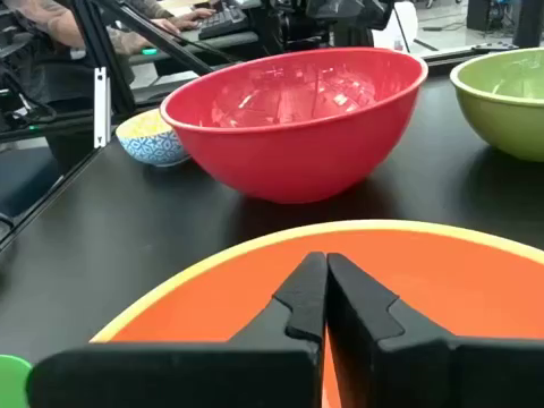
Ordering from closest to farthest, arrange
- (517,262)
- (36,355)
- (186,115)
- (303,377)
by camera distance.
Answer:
1. (303,377)
2. (517,262)
3. (36,355)
4. (186,115)

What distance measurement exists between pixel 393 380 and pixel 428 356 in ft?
0.041

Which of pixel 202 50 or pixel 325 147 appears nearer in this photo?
pixel 325 147

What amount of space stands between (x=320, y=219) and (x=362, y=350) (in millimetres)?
300

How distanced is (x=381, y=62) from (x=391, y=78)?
28 millimetres

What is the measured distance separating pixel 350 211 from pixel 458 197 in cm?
10.6

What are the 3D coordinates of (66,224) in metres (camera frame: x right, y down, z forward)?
(-0.252, 0.026, 0.457)

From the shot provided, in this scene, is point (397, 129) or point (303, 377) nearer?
point (303, 377)

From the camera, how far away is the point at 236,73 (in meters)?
0.460

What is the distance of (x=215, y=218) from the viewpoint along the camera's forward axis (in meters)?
0.403

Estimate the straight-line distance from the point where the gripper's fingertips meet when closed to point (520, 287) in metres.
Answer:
0.113

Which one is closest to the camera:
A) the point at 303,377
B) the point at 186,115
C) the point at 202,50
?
the point at 303,377

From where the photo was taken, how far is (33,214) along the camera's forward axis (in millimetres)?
493

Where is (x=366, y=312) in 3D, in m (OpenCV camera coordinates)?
(0.018, 0.020, 0.067)

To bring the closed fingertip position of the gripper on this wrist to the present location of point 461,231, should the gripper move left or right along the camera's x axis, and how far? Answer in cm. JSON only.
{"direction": "right", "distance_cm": 8.0}

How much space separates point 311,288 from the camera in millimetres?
78

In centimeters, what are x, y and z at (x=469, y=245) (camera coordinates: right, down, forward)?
(9.5, 2.0, 17.3)

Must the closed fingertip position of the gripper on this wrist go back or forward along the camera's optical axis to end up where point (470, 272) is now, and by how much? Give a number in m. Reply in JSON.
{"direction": "forward", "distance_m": 0.068}

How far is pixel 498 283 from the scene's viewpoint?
16.9 cm

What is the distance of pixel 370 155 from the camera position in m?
0.322

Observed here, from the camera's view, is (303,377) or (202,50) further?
(202,50)

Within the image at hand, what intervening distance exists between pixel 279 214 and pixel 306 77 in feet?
0.636

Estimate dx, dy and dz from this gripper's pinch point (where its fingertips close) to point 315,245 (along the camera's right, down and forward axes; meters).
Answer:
(0.010, 0.004, 0.095)

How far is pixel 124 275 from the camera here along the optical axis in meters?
0.348

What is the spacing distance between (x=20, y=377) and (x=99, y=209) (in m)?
0.272

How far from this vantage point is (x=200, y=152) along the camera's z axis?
31.4cm

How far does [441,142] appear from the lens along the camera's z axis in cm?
45.3
